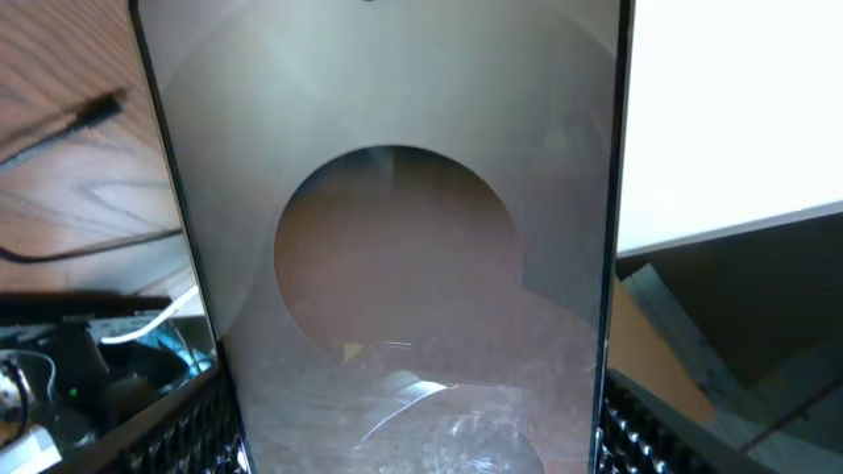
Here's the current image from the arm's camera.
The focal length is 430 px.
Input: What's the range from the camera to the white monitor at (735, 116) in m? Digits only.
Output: 0.485
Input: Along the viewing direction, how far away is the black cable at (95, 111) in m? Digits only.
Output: 0.260
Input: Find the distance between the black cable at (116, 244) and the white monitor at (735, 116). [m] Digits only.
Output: 0.677
